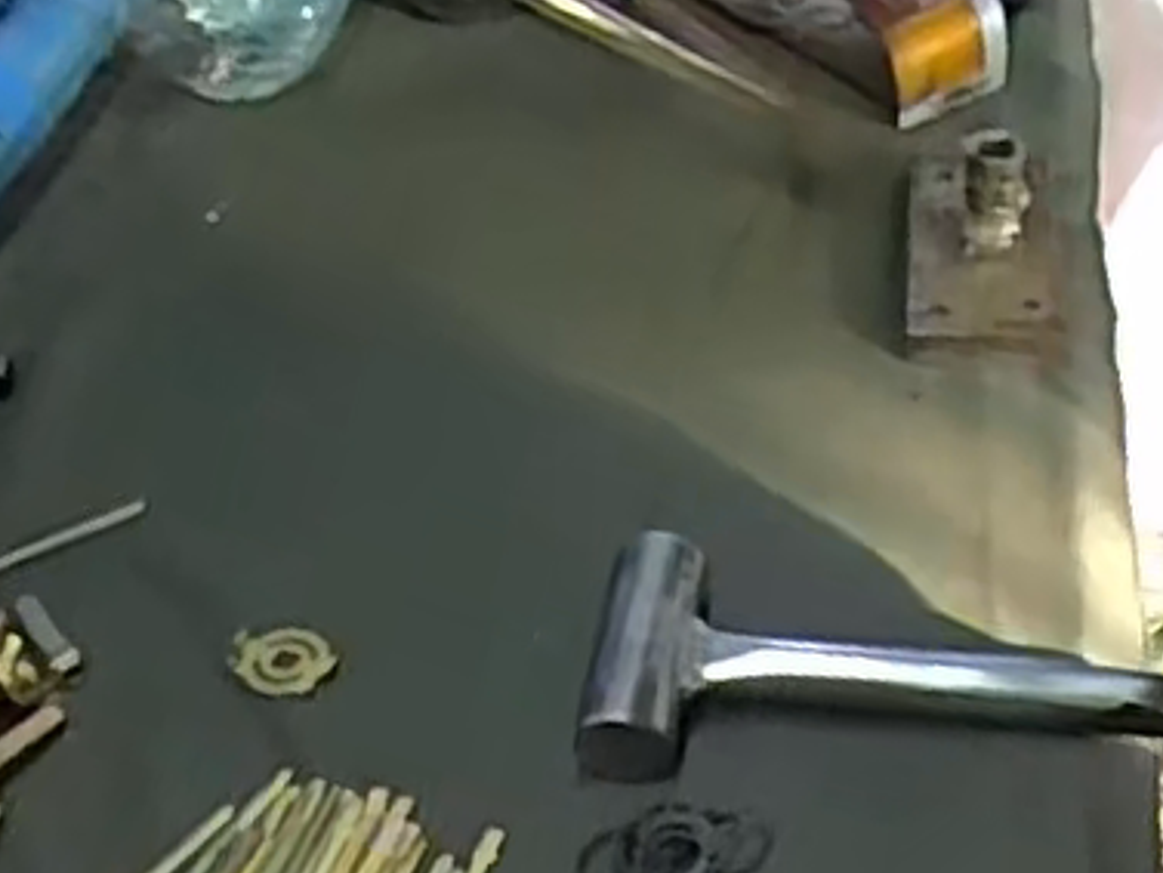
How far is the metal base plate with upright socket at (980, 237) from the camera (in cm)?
69.9
